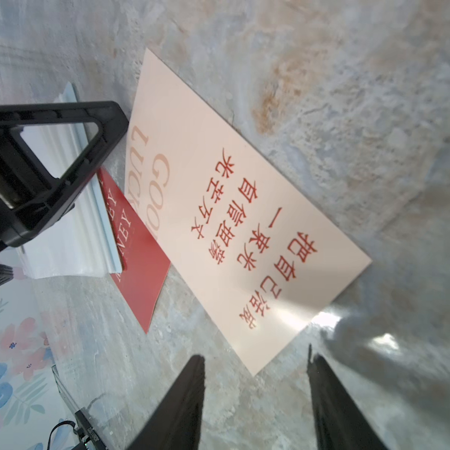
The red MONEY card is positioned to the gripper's left.
